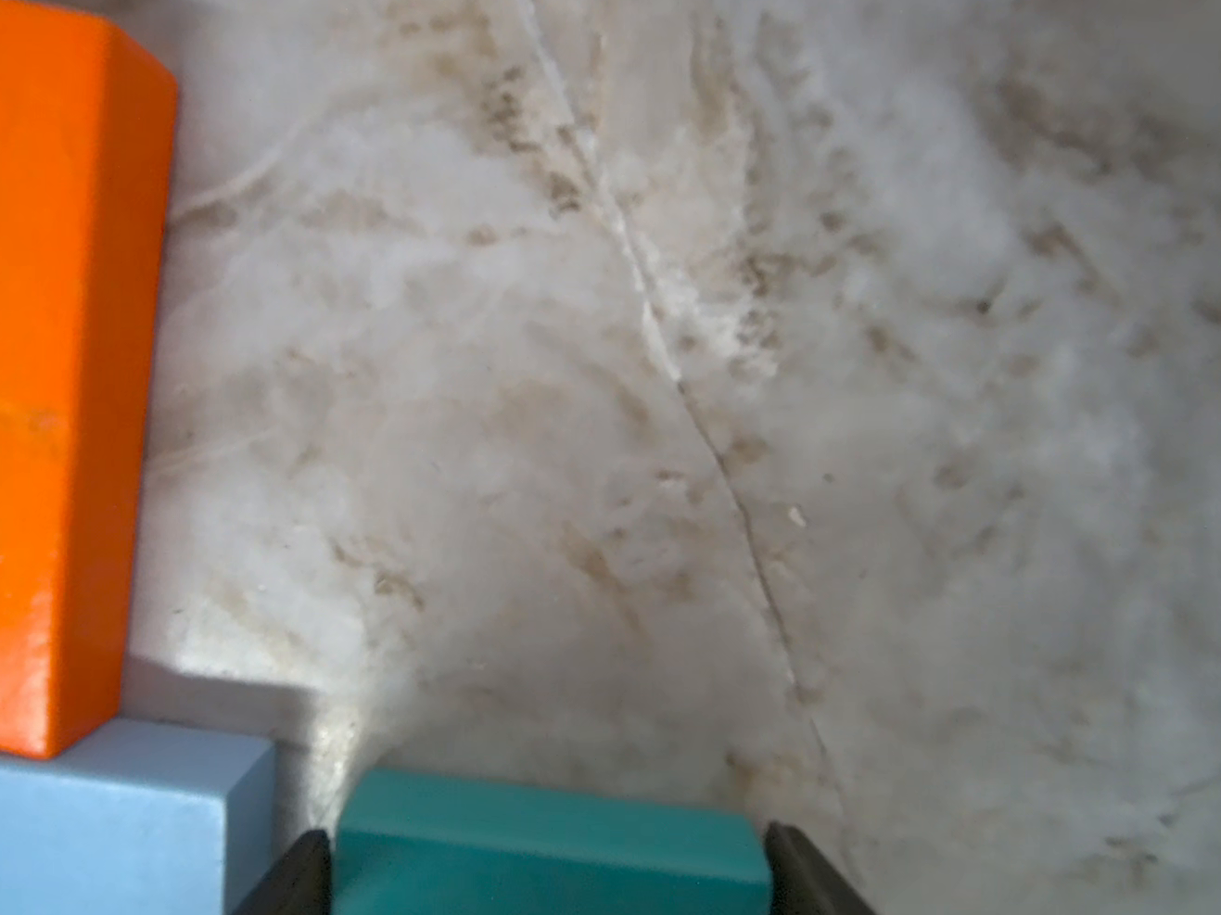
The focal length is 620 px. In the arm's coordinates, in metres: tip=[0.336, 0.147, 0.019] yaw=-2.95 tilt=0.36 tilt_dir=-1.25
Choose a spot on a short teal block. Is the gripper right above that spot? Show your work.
Short teal block: pixel (543, 908)
Spot straight below the gripper: (557, 863)
Offset right in the image ≈ -0.001 m
Offset up in the image ≈ 0.001 m
Image right, in the arm's axes = (cos(yaw), sin(yaw)) = (cos(-2.95), sin(-2.95)) = (-0.982, -0.190)
Image up, in the arm's axes = (-sin(yaw), cos(yaw)) = (0.190, -0.982)
Move = offset right * image right + offset up * image up = -0.001 * (-0.982, -0.190) + 0.001 * (0.190, -0.982) = (0.001, -0.001) m
Target = tip + move = (0.336, 0.147) + (0.001, -0.001) = (0.337, 0.146) m
Distance to move = sqrt(0.001^2 + (-0.001)^2) = 0.001 m
Lined up (within 0.02 m)? 0.001 < 0.02, so yes
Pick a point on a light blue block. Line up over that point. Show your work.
Light blue block: pixel (23, 850)
Spot straight below the gripper: (557, 863)
Offset right in the image ≈ -0.073 m
Offset up in the image ≈ 0.006 m
Image right, in the arm's axes = (cos(yaw), sin(yaw)) = (cos(-2.95), sin(-2.95)) = (-0.982, -0.190)
Image up, in the arm's axes = (-sin(yaw), cos(yaw)) = (0.190, -0.982)
Move = offset right * image right + offset up * image up = -0.073 * (-0.982, -0.190) + 0.006 * (0.190, -0.982) = (0.073, 0.008) m
Target = tip + move = (0.336, 0.147) + (0.073, 0.008) = (0.409, 0.155) m
Distance to move = sqrt(0.073^2 + 0.008^2) = 0.073 m
Lined up before moving (within 0.02 m)? 0.073 >= 0.02, so no
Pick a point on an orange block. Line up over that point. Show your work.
Orange block: pixel (3, 370)
Spot straight below the gripper: (557, 863)
Offset right in the image ≈ -0.070 m
Offset up in the image ≈ 0.066 m
Image right, in the arm's axes = (cos(yaw), sin(yaw)) = (cos(-2.95), sin(-2.95)) = (-0.982, -0.190)
Image up, in the arm's axes = (-sin(yaw), cos(yaw)) = (0.190, -0.982)
Move = offset right * image right + offset up * image up = -0.070 * (-0.982, -0.190) + 0.066 * (0.190, -0.982) = (0.081, -0.052) m
Target = tip + move = (0.336, 0.147) + (0.081, -0.052) = (0.417, 0.095) m
Distance to move = sqrt(0.081^2 + (-0.052)^2) = 0.096 m
Lined up before moving (within 0.02 m)? 0.096 >= 0.02, so no
